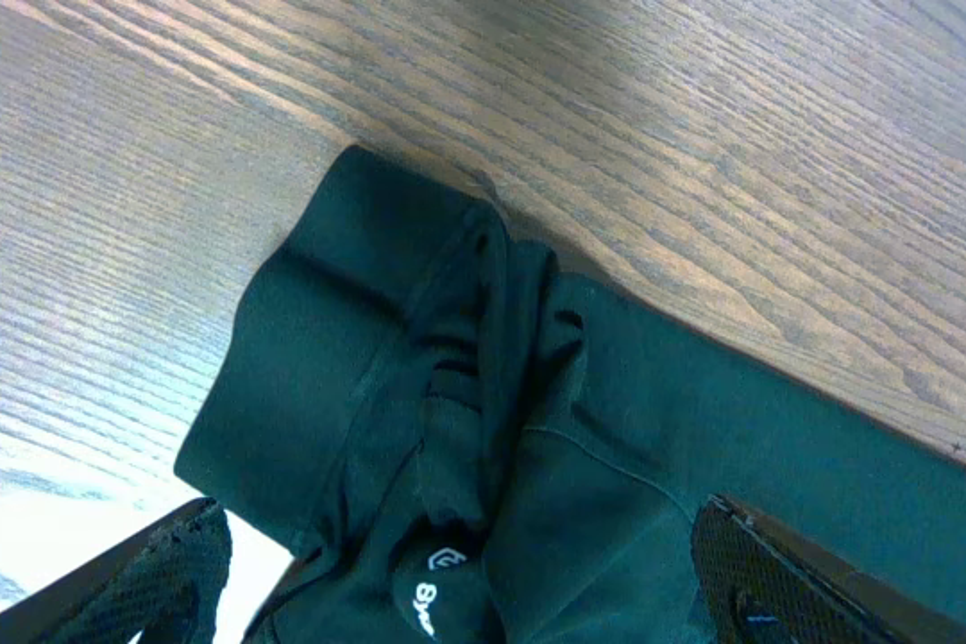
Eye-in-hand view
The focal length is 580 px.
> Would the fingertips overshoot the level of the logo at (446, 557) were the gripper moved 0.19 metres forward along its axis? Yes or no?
Yes.
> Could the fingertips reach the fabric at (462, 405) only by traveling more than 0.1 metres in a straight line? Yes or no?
Yes.
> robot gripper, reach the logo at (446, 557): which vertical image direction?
Down.
